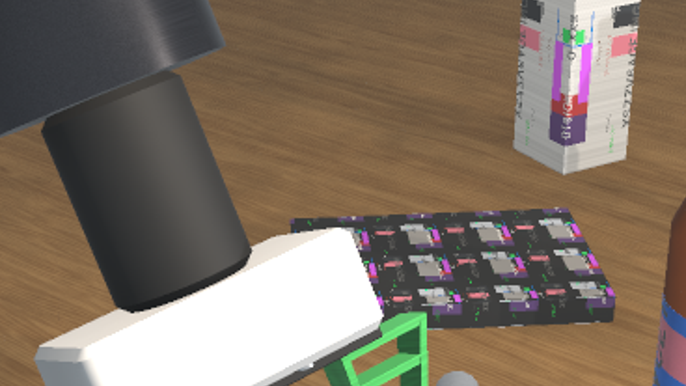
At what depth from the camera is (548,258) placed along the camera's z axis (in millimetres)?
1011

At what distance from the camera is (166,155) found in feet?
1.294

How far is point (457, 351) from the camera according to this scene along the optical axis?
3.049 ft

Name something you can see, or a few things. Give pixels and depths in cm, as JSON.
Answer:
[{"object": "box", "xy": [578, 43], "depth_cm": 116.0}]

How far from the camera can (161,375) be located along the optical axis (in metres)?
0.383

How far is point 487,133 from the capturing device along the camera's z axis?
129.3 centimetres

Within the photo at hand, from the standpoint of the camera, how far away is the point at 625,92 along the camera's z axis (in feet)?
3.954

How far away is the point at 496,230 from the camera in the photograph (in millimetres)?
1054
